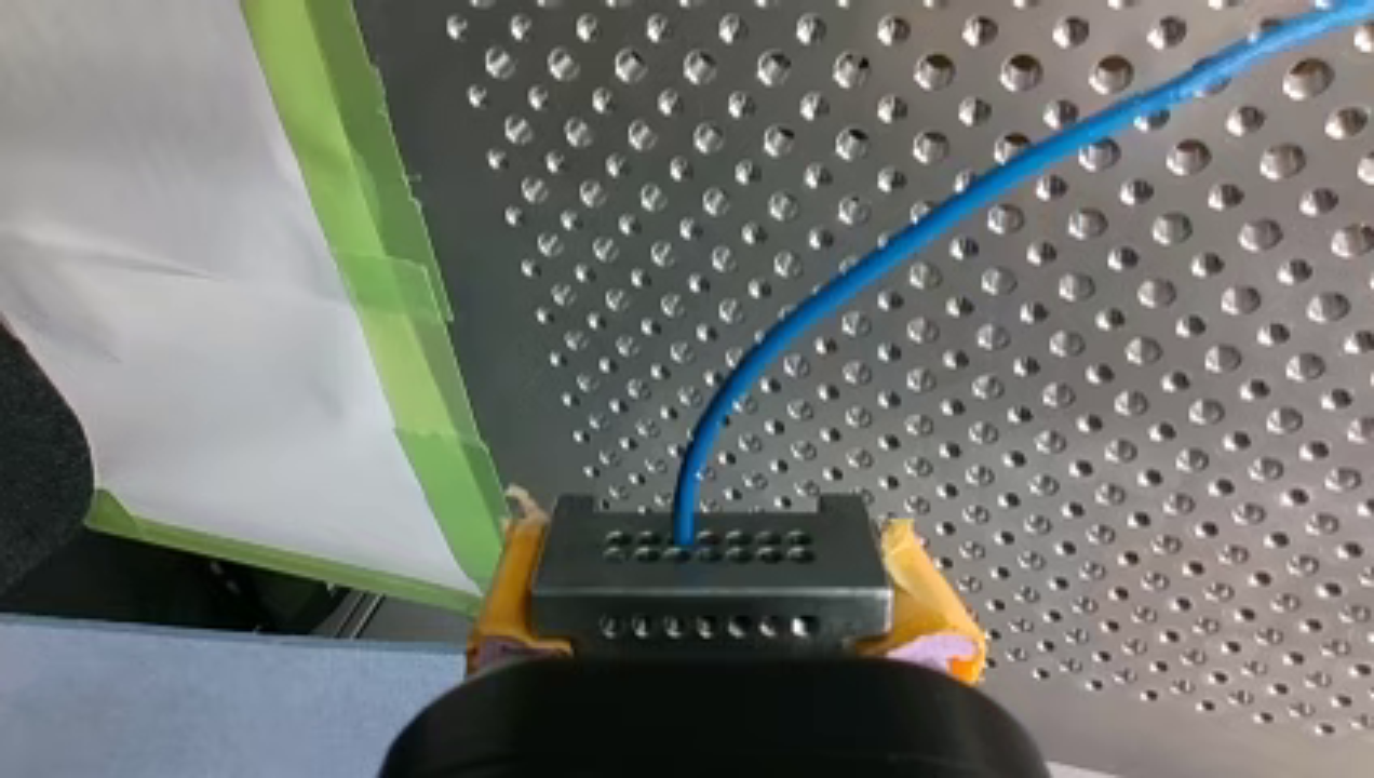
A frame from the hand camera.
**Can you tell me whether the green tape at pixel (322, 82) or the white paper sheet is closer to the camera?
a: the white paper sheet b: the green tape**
b

